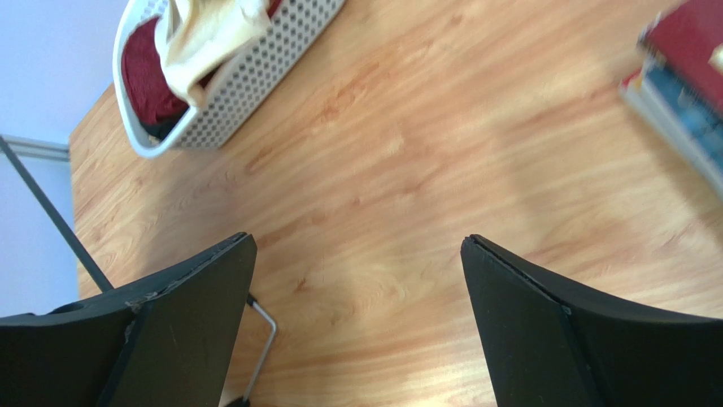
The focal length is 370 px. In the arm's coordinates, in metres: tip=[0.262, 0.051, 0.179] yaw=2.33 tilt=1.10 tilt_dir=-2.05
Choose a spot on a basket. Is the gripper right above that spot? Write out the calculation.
Basket: pixel (249, 75)
Spot straight below the gripper: (470, 245)
Gap right in the picture ≈ -0.203 m
Gap up in the picture ≈ 0.175 m
Picture right, in the arm's axes = (cos(yaw), sin(yaw)) = (cos(2.33), sin(2.33)) = (-0.688, 0.725)
Picture up, in the arm's axes = (-sin(yaw), cos(yaw)) = (-0.725, -0.688)
Move = gap right * picture right + gap up * picture up = -0.203 * (-0.688, 0.725) + 0.175 * (-0.725, -0.688) = (0.013, -0.268) m
Goal = tip + move = (0.262, 0.051) + (0.013, -0.268) = (0.275, -0.217) m
Distance to move = sqrt(0.013^2 + (-0.268)^2) = 0.268 m
Lined up (within 0.02 m)? 0.268 >= 0.02, so no
